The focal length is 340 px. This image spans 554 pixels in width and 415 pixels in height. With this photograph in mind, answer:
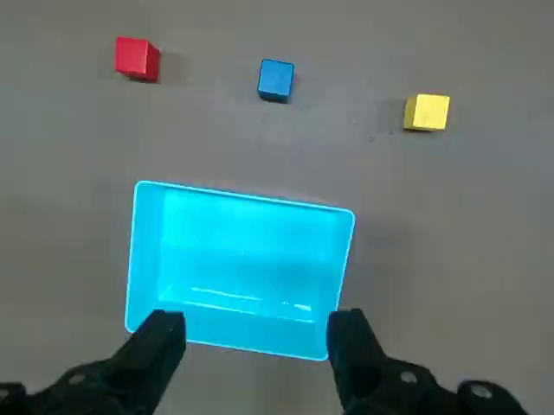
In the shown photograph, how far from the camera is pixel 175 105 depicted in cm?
55.3

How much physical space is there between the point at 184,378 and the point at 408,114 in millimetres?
621

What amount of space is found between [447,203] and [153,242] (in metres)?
0.503

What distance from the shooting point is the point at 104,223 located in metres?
0.589

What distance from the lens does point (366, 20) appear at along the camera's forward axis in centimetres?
52.6

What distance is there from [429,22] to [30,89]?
2.165 feet

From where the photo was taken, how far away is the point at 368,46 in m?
0.532

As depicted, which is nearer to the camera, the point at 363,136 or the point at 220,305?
the point at 363,136

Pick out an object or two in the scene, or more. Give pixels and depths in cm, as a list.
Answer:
- blue block [274, 79]: 49.7 cm
- red block [137, 58]: 50.1 cm
- yellow block [427, 112]: 50.2 cm

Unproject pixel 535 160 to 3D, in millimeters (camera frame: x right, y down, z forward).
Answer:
(429, -85, 556)

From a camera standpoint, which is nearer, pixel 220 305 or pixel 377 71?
pixel 377 71

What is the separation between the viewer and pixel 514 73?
0.535 meters

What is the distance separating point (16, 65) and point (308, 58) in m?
0.479

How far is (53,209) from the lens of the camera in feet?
1.925

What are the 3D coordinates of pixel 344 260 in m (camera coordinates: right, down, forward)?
(0.095, 0.073, 0.494)

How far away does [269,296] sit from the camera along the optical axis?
23.82 inches

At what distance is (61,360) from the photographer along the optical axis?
2.089 ft
